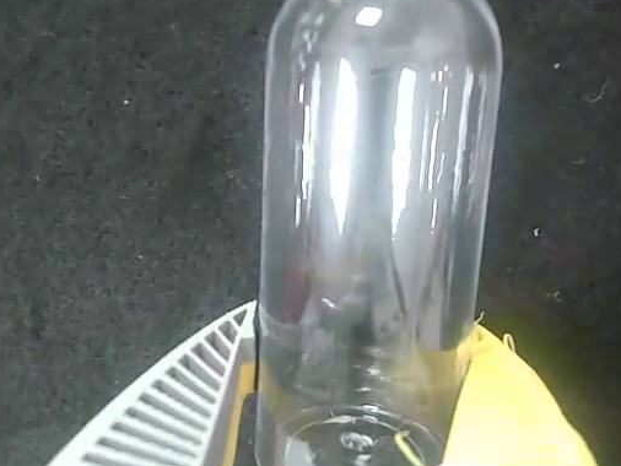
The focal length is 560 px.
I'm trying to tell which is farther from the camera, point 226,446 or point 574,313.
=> point 574,313
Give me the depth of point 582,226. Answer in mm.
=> 130
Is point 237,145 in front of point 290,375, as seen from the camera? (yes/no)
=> No.
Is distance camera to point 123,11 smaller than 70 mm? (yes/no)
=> No.
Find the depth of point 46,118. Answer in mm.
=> 155
